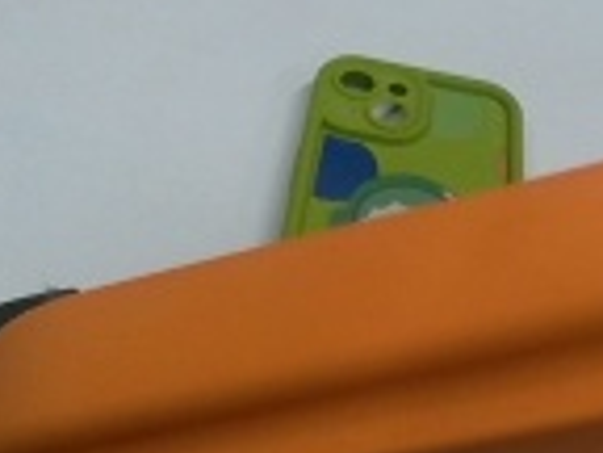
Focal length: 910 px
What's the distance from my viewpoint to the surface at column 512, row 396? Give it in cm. 6.1cm
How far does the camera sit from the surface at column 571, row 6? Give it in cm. 38.8cm
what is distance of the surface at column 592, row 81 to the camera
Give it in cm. 35.5cm
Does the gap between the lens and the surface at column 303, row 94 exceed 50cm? No
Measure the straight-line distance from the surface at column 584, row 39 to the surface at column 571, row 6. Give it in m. 0.024m
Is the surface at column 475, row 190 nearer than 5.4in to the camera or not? No
